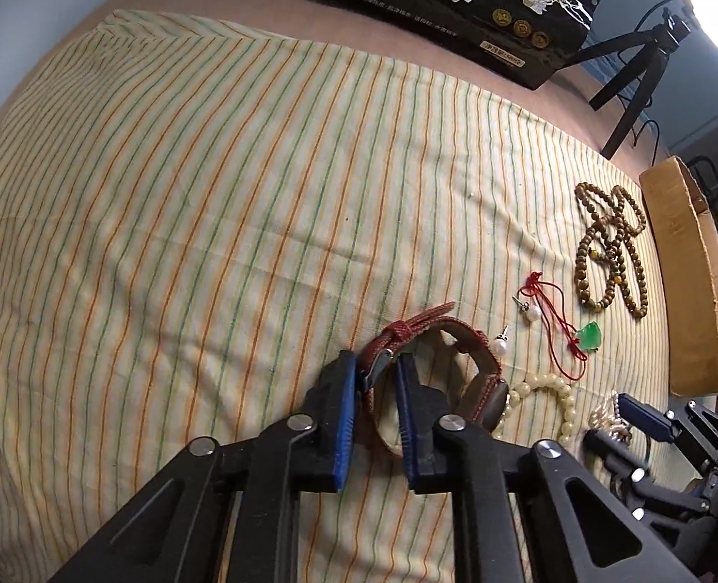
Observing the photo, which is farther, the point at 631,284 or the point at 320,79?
the point at 631,284

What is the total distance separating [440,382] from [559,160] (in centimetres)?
19.8

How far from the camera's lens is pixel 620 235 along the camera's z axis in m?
0.188

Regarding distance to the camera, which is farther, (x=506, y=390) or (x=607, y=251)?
(x=607, y=251)

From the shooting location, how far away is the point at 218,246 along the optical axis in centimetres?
11.6

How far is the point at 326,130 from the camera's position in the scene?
14.3 cm

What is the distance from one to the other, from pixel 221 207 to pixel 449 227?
4.14 inches

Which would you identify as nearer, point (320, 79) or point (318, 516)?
point (318, 516)

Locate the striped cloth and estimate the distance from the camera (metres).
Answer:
(191, 213), 0.115 metres

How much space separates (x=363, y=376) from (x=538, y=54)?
294mm

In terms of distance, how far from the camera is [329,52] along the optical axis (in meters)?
0.158

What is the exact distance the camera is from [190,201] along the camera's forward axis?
11.6cm

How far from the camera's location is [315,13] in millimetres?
173

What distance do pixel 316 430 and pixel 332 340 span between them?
4.7 cm

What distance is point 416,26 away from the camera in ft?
0.640

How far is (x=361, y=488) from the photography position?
110 millimetres

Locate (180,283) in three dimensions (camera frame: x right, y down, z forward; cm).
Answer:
(-6.9, -0.2, 10.9)

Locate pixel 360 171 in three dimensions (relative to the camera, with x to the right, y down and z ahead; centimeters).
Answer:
(0.0, -5.6, 14.2)

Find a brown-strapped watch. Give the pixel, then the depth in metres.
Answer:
(478, 350), 0.120 metres
